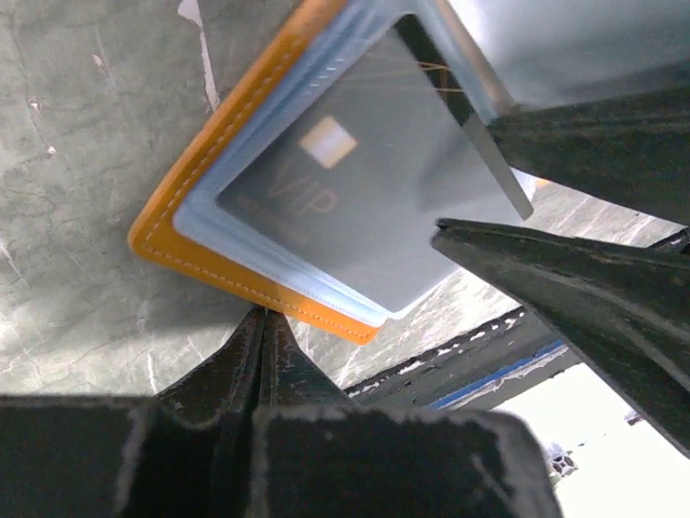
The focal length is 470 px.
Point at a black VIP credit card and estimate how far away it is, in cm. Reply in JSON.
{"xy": [345, 191], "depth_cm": 11.6}
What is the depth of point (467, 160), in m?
0.12
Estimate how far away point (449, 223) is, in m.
0.11
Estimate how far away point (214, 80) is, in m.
0.09
